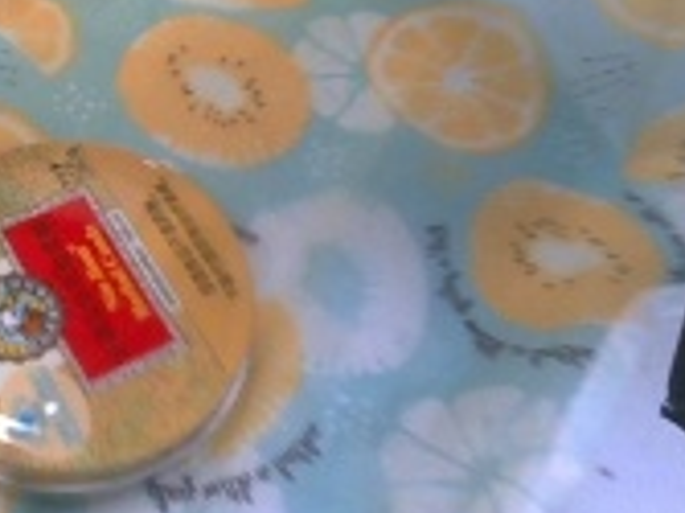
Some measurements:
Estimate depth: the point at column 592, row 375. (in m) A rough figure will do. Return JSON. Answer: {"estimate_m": 0.20}
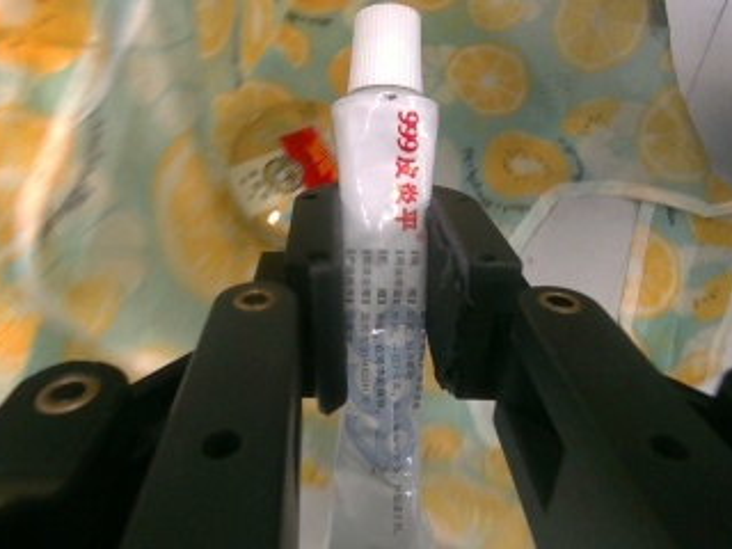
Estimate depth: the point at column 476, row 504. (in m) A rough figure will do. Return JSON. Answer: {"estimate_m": 0.21}
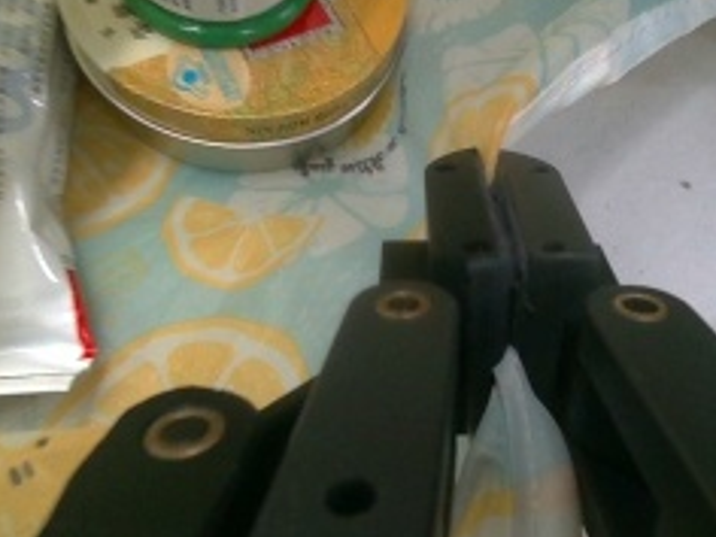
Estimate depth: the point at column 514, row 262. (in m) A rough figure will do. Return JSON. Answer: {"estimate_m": 0.09}
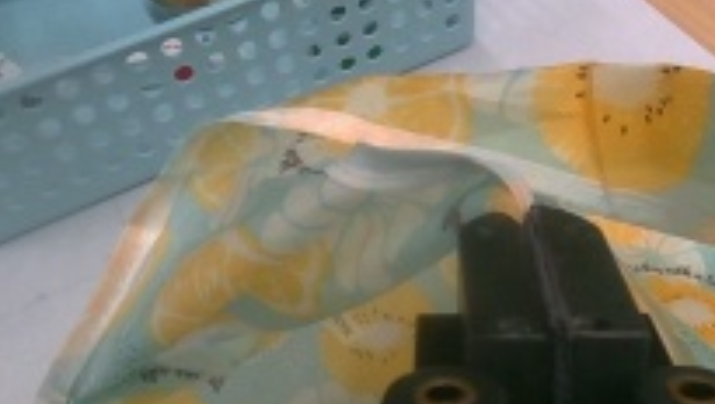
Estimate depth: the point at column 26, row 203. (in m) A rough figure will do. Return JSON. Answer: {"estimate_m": 0.36}
